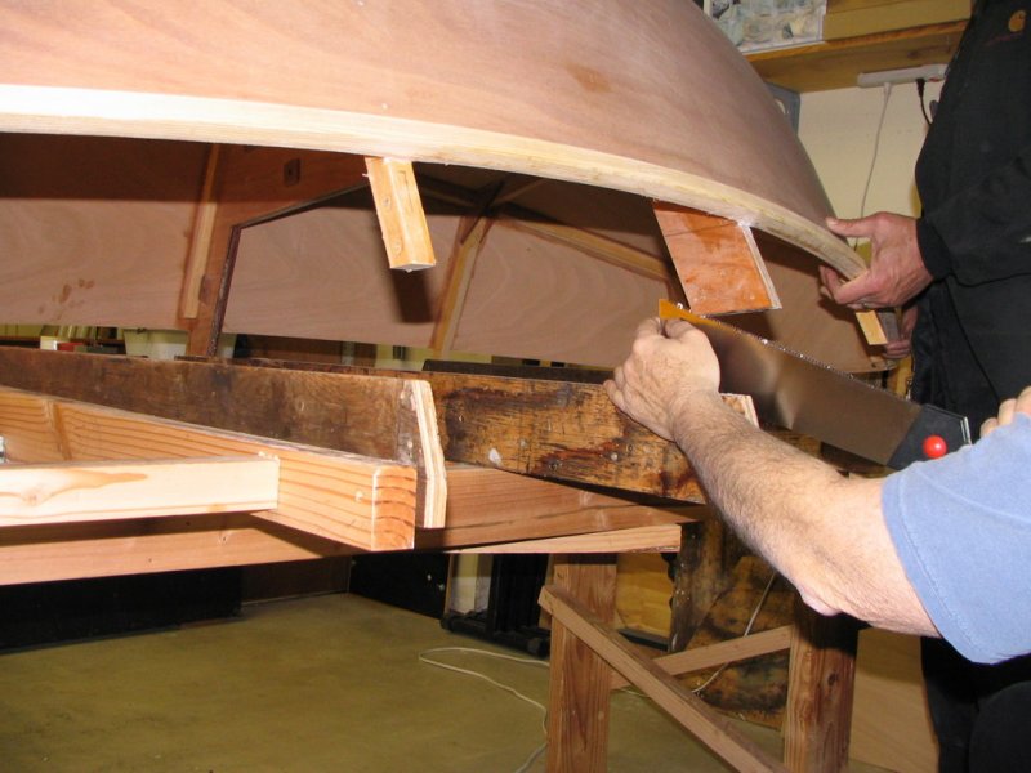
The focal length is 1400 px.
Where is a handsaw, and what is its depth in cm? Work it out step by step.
Location: (826, 398)
Opposite edges: (659, 316), (958, 447)
Size in pixels = √((958 − 659)² + (447 − 316)²) = 326 px
Real size ≈ 36.8 cm
Distance = focal length × real size ÷ size in pixels = 1400 × 36.8 ÷ 326 = 158.0 cm
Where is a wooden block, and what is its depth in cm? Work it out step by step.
Location: (715, 262)
Opposite edges: (656, 201), (763, 309)
Size in pixels = √((763 − 656)² + (309 − 201)²) = 152 px
Real size ≈ 18.6 cm
Distance = focal length × real size ÷ size in pixels = 1400 × 18.6 ÷ 152 = 171.3 cm
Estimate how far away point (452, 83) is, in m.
1.433
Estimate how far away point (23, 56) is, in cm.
131.0
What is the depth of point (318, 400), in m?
1.496
